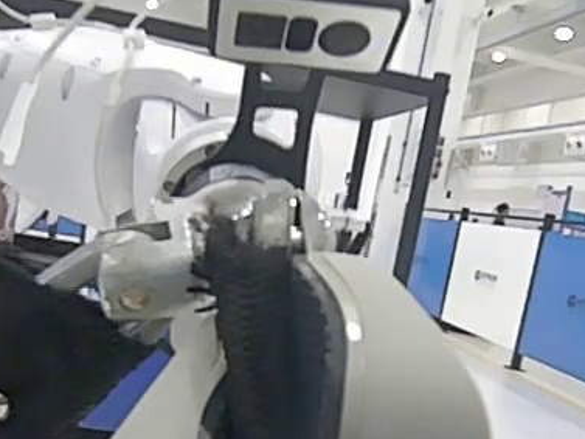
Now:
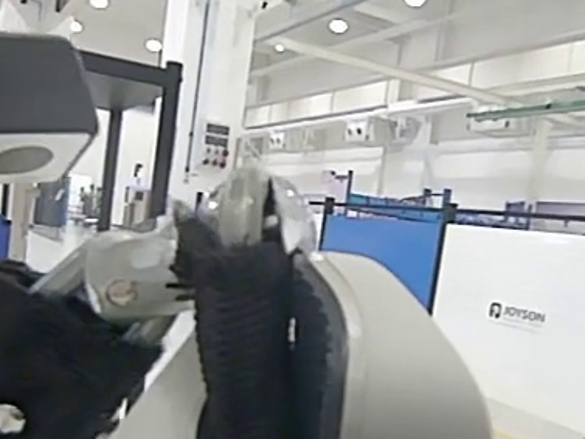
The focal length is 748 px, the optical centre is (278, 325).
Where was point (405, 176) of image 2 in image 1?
out of view
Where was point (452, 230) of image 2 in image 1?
out of view
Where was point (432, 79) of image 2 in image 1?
out of view
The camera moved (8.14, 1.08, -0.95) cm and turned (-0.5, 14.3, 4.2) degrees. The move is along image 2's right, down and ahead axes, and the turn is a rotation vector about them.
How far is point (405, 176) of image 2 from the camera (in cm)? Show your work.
In image 1: out of view, so can't triangulate
Estimated depth ≈ 550.2 cm
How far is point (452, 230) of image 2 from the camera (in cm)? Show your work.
In image 1: out of view, so can't triangulate
Estimated depth ≈ 397.4 cm
